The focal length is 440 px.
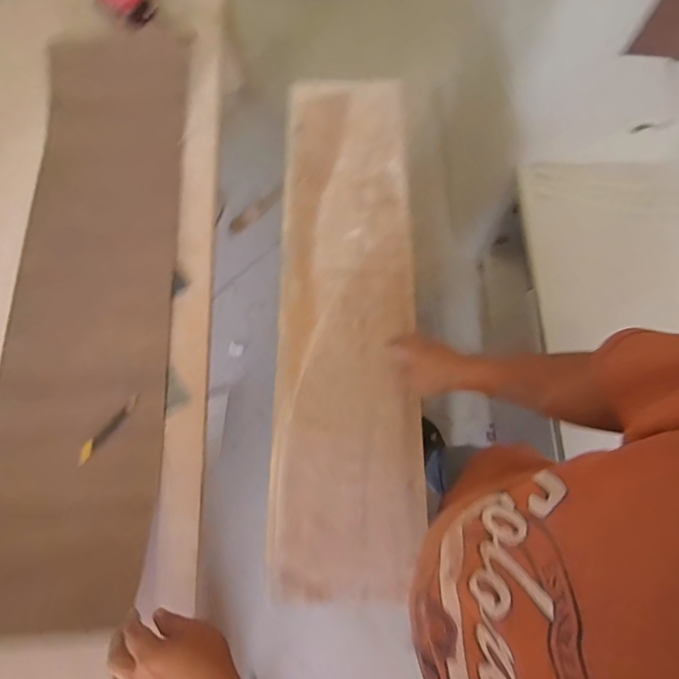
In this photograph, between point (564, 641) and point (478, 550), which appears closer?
point (564, 641)

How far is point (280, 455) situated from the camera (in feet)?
2.233

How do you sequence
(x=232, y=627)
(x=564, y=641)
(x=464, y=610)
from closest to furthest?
1. (x=564, y=641)
2. (x=464, y=610)
3. (x=232, y=627)

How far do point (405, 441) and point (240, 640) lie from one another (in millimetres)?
958

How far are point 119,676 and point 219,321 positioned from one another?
114.2 cm

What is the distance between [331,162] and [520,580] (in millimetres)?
763

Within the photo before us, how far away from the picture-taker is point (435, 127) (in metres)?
1.834

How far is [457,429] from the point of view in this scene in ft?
4.520

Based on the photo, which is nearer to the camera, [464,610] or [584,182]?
[464,610]

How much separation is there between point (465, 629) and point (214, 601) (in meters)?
1.116

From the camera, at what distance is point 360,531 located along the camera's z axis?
651mm

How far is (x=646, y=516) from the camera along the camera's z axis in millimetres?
244

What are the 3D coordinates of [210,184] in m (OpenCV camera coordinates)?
(-0.231, -0.277, 0.778)

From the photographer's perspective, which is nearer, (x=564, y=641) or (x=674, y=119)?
(x=564, y=641)

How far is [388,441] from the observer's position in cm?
68.6

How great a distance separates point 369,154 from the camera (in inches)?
33.77

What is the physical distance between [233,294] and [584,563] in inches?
55.32

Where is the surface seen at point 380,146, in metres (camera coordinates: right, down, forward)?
(0.081, -0.380, 0.855)

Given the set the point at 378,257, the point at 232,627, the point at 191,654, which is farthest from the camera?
the point at 232,627

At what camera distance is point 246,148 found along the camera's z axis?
6.305 ft

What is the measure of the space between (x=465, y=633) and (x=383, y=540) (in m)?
0.310

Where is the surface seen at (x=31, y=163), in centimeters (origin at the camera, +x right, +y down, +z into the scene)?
(-61.3, -34.9, 86.5)

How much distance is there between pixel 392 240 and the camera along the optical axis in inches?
31.08
